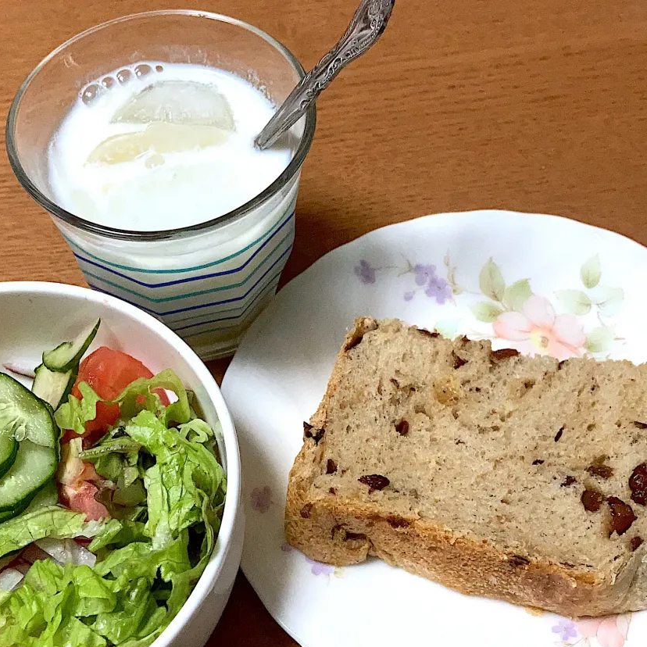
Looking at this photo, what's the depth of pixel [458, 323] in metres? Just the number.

0.405

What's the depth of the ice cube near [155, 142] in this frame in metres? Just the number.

0.365

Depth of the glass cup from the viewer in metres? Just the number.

0.351

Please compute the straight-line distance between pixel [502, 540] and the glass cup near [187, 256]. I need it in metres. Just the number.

0.123

